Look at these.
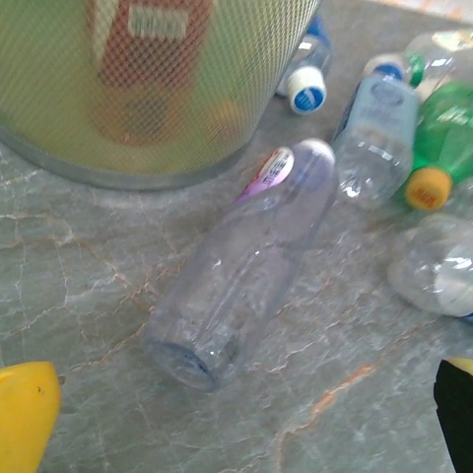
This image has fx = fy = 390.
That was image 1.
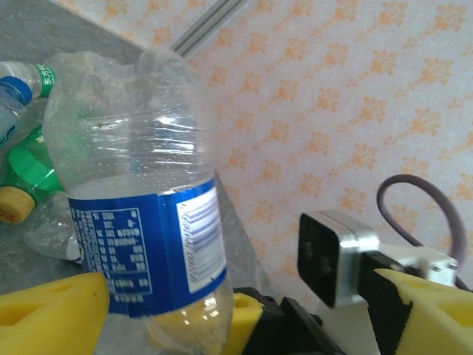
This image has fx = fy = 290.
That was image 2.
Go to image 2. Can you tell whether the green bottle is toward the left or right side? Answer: Left
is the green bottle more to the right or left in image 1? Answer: Right
